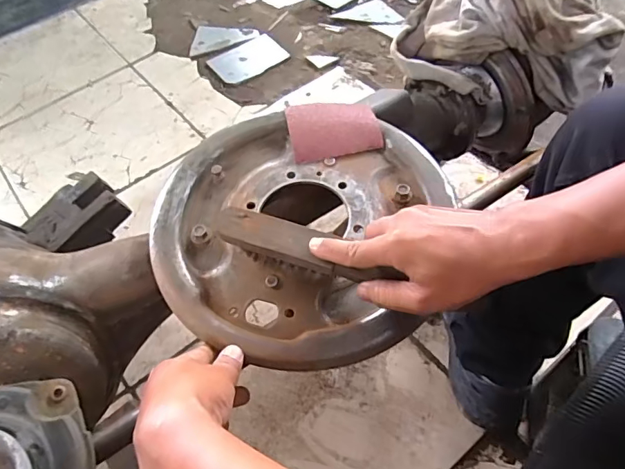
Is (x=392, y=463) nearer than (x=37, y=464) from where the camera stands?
No

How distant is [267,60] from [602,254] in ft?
3.326

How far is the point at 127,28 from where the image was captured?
4.115 ft

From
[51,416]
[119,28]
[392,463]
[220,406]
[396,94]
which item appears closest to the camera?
[220,406]

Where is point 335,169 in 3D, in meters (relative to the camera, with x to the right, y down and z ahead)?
(0.025, -0.070, 0.499)

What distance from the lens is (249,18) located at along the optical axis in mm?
1285

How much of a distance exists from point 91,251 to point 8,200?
2.053ft

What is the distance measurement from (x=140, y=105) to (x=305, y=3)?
1.819ft

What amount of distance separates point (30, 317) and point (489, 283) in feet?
1.234

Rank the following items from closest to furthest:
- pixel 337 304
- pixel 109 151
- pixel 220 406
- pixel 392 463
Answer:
pixel 220 406 → pixel 337 304 → pixel 392 463 → pixel 109 151

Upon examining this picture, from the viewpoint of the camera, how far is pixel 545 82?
0.554 metres

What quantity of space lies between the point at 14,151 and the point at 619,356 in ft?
3.794

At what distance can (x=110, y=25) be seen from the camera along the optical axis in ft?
4.139

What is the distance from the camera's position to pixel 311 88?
1.101 m

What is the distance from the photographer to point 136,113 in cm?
107.9

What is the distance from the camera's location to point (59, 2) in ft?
4.392

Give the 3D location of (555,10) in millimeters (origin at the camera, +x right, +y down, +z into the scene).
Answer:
(257, -237, 496)

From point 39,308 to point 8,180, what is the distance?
0.717m

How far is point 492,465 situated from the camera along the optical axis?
2.113ft

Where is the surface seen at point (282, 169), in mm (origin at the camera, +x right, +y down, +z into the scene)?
(-33, -71, 503)

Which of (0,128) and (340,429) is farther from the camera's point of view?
(0,128)

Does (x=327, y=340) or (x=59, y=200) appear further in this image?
(x=59, y=200)

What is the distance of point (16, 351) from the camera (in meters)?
0.379
